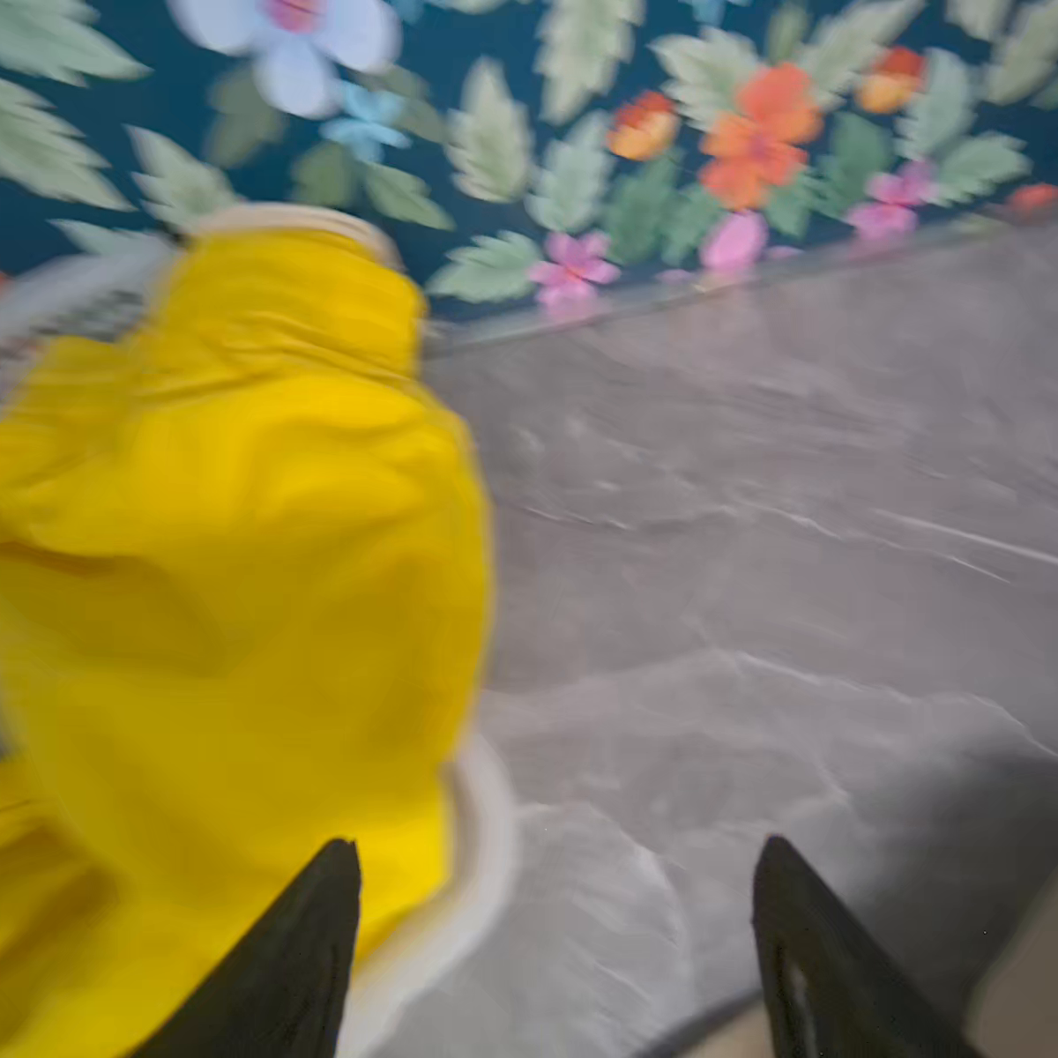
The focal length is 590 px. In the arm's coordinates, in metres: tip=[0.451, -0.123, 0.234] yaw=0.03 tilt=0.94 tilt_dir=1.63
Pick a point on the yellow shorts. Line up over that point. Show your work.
Yellow shorts: pixel (224, 549)
Going straight down, the gripper lands at: (568, 868)
Offset right in the image ≈ -0.122 m
Offset up in the image ≈ 0.098 m
Image right, in the arm's axes = (cos(yaw), sin(yaw)) = (cos(0.03), sin(0.03)) = (1.000, 0.030)
Image up, in the arm's axes = (-sin(yaw), cos(yaw)) = (-0.030, 1.000)
Move = offset right × image right + offset up × image up = -0.122 × (1.000, 0.030) + 0.098 × (-0.030, 1.000) = (-0.125, 0.094) m
New position = tip + move = (0.451, -0.123) + (-0.125, 0.094) = (0.326, -0.029) m
Length of the move = √((-0.125)² + 0.094²) = 0.156 m
Lined up before the move (within 0.02 m)? 0.156 ≥ 0.02, so no
